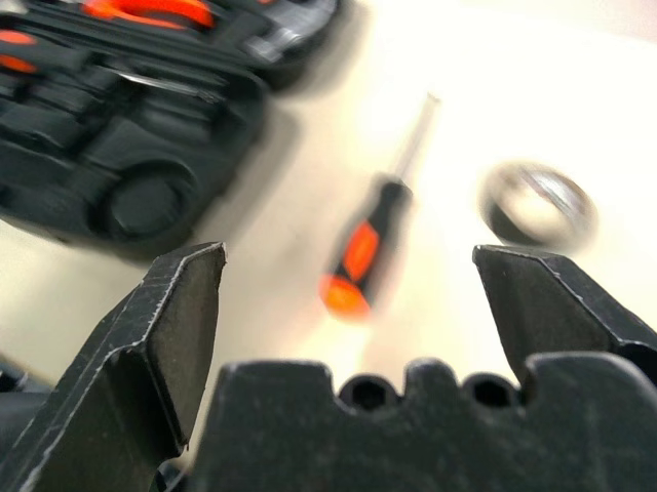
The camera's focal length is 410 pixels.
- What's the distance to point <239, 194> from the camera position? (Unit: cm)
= 25
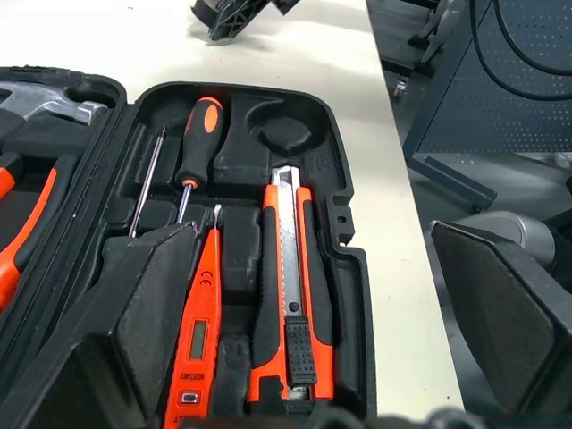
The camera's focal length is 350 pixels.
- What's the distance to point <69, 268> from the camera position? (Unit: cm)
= 16
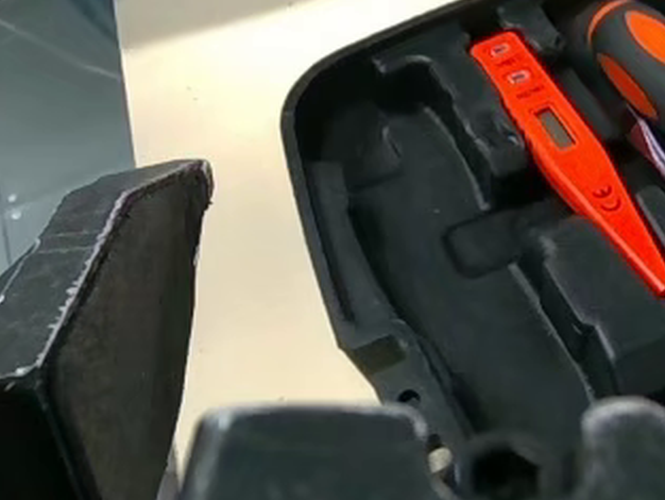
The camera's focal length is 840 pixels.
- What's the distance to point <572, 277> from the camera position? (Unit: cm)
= 21
